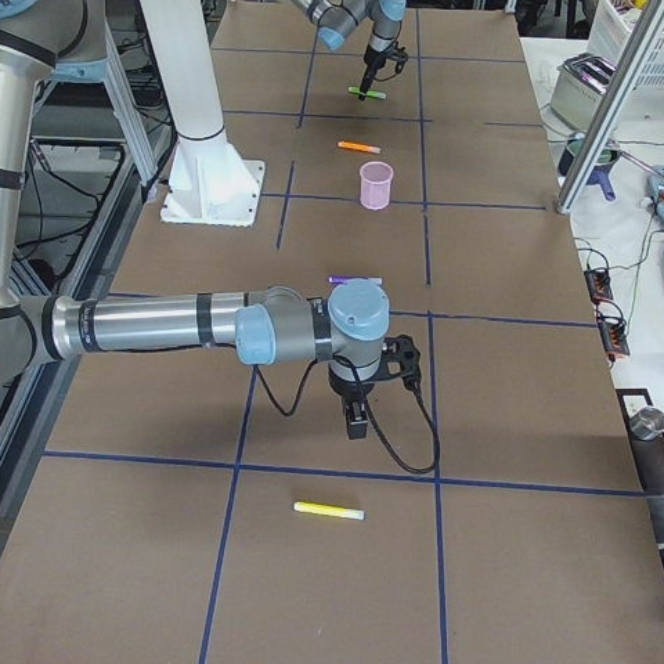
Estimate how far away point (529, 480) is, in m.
1.009
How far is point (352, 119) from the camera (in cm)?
170.7
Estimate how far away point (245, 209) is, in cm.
143.0
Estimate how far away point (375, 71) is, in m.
1.639
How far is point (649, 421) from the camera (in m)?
1.101
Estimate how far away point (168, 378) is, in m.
1.143
